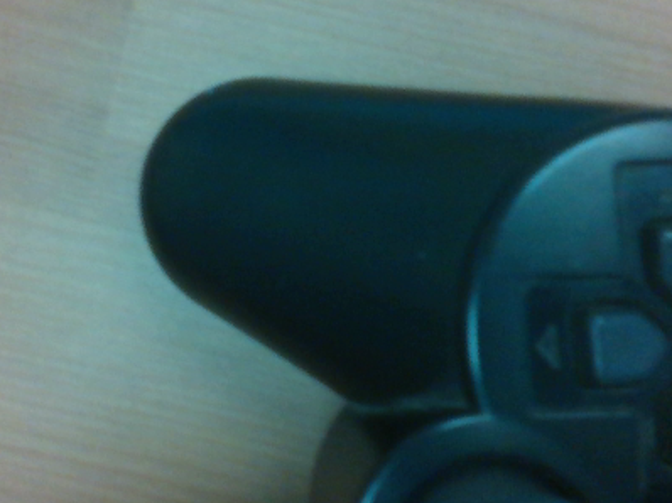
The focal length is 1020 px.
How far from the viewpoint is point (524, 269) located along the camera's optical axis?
98mm

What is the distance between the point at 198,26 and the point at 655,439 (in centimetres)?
8.9

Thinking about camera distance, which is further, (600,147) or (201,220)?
(201,220)

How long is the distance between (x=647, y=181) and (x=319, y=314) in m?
0.038

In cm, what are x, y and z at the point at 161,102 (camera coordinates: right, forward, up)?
(-2.6, 15.1, 2.2)

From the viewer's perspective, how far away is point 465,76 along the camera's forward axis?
0.493 ft

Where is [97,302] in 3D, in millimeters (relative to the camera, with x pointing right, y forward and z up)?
(-35, 151, -8)

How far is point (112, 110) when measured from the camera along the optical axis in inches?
5.95

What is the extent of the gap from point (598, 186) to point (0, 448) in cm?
9.7

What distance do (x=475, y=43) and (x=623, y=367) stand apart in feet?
0.219

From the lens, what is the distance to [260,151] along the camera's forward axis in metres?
0.128

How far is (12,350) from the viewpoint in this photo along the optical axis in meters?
0.151

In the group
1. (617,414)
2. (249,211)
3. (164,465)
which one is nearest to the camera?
(617,414)

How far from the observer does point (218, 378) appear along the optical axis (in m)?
0.150

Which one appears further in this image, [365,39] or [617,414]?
[365,39]

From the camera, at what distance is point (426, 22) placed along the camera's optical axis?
0.492ft

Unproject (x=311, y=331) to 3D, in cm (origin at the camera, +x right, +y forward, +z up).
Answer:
(-0.3, 11.7, -0.9)

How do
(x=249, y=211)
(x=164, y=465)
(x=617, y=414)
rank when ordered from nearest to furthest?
1. (x=617, y=414)
2. (x=249, y=211)
3. (x=164, y=465)

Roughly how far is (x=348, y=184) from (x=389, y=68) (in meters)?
0.041

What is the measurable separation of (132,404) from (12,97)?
4.9 centimetres

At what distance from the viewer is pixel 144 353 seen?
151 millimetres

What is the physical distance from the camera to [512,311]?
97 millimetres

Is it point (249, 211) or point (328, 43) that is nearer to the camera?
point (249, 211)
